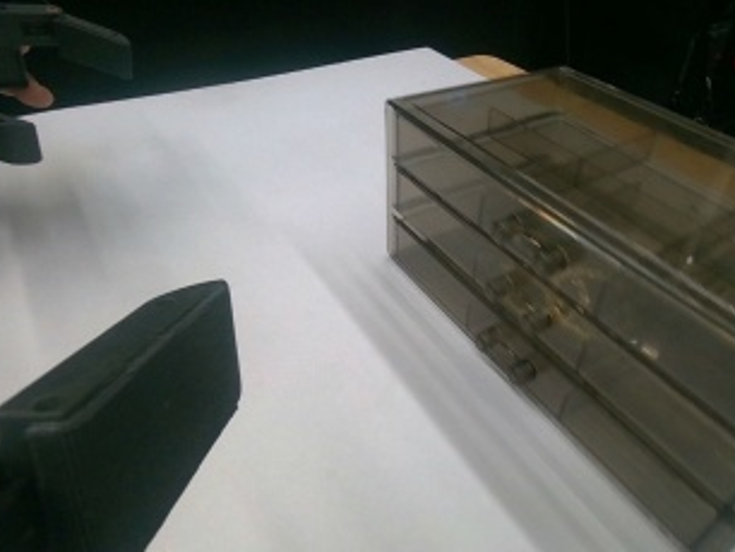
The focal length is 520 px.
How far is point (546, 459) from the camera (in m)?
0.234
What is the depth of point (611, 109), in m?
0.311
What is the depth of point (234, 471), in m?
0.222
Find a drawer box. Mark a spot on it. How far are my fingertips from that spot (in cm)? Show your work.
Where the fingertips would meet: pixel (475, 294), depth: about 11.2 cm
Drawer box: pixel (599, 226), depth: about 19.2 cm
Ahead = object depth - fingertip depth = 19.2 - 11.2 = 8.0 cm
Right of the fingertips: about 5.2 cm
Down from the fingertips: about -2.0 cm
Total distance = sqrt(ahead^2 + right^2 + down^2) = sqrt(8.0^2 + 5.2^2 + (-2.0)^2) = 9.7 cm
